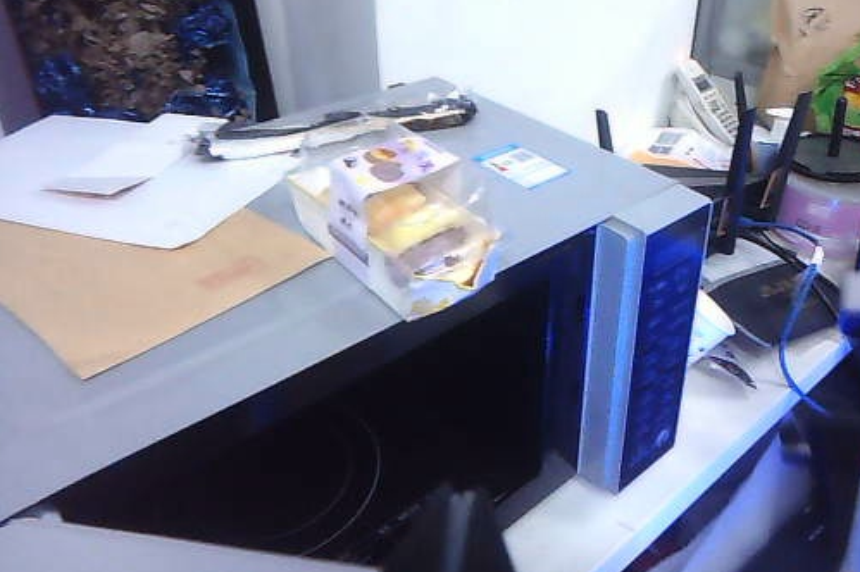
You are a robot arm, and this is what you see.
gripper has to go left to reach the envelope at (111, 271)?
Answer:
Yes.
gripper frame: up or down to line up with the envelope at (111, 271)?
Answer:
Down.
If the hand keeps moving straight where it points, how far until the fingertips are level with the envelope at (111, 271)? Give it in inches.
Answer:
11 inches.
